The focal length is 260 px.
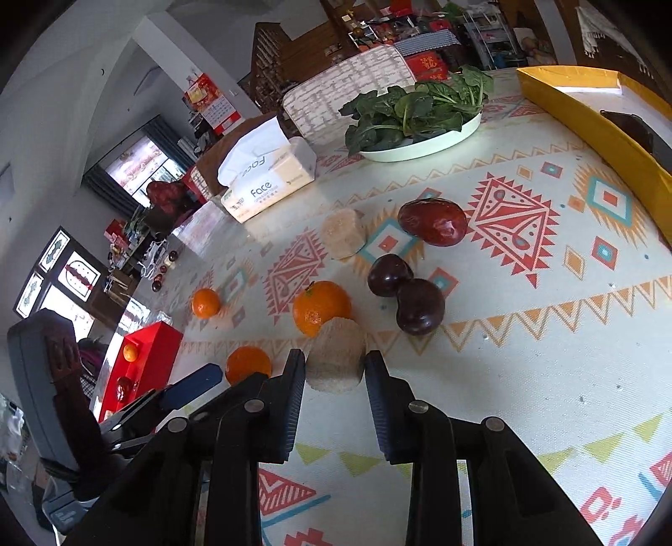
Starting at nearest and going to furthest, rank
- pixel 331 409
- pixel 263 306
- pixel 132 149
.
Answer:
pixel 331 409, pixel 263 306, pixel 132 149

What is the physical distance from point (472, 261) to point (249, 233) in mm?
297

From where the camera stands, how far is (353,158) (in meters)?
0.312

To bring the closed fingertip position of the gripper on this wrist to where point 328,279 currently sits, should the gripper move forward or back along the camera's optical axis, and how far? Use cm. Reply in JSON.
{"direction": "forward", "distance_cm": 7.1}

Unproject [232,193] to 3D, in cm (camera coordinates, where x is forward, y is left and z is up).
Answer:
(33.9, 14.5, 14.1)

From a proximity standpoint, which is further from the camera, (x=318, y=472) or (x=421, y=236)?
(x=421, y=236)

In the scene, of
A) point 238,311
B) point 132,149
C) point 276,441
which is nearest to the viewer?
point 276,441

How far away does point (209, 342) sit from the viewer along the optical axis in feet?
0.808

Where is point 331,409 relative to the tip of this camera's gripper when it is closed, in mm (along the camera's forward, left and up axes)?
(7, 1, -31)

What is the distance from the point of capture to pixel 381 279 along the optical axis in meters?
0.141

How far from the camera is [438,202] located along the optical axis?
5.55 inches

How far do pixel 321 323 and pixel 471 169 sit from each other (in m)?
0.179

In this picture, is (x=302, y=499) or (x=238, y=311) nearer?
(x=302, y=499)

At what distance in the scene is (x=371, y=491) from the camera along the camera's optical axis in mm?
96

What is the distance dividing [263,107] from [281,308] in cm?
322.2

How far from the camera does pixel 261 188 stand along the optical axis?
330mm

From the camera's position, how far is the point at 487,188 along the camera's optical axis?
160mm

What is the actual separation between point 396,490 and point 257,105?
324.5cm

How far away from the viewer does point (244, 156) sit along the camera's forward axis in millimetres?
328

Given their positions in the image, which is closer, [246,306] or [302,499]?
[302,499]

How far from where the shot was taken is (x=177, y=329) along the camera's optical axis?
31.6 centimetres

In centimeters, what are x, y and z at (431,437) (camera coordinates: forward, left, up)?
(6.1, -2.9, -4.2)

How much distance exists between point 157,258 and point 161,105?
7.110 m

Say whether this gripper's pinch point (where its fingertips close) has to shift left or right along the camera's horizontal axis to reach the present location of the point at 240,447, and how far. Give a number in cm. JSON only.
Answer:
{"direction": "left", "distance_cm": 2.6}

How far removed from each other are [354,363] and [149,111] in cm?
784.2

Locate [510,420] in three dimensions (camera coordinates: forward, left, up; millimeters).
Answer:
(82, -78, -57)

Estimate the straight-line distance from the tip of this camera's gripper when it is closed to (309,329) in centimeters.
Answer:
2.9
